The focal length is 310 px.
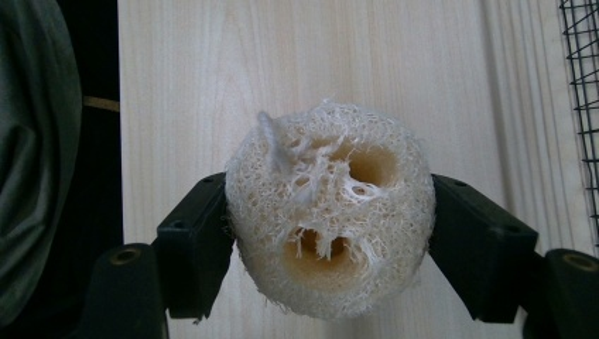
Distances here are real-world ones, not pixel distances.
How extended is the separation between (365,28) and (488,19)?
64 mm

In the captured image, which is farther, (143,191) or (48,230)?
(48,230)

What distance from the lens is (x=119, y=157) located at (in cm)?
27.9

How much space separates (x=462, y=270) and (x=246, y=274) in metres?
0.118

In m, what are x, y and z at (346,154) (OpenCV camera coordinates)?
(0.011, -0.003, 0.072)

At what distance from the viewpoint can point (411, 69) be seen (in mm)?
165

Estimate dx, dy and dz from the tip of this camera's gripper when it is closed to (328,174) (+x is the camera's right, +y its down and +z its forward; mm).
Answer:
(-2, -5, -41)

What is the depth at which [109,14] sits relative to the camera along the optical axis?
28.9 cm

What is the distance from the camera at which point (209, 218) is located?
74mm

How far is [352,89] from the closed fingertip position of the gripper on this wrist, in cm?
7.7

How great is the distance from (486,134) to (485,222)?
0.361ft

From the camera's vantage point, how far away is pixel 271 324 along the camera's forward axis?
0.163m

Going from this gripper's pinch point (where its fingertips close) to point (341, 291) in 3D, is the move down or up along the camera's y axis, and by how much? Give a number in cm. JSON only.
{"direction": "down", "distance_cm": 2.7}

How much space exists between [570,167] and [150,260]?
7.48 inches

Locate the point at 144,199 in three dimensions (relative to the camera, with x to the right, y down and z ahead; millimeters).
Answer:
(-89, 18, 176)

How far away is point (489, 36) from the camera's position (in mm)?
162

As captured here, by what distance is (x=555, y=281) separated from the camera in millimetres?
57

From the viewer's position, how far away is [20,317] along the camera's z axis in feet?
0.836

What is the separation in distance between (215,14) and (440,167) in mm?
153

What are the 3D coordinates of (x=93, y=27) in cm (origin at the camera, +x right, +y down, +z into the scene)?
(-19.4, -13.4, 28.8)

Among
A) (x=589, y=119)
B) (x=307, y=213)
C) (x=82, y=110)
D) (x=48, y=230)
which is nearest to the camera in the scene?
(x=307, y=213)

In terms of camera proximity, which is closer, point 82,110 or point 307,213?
point 307,213

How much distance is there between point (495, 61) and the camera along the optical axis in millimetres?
160

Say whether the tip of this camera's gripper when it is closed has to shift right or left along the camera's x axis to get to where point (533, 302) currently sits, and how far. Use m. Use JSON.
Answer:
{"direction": "right", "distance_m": 0.040}

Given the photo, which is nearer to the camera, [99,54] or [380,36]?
[380,36]

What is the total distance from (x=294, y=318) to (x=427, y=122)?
0.125 m

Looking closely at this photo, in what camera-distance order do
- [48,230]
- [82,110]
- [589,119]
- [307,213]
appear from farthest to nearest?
[82,110], [48,230], [589,119], [307,213]
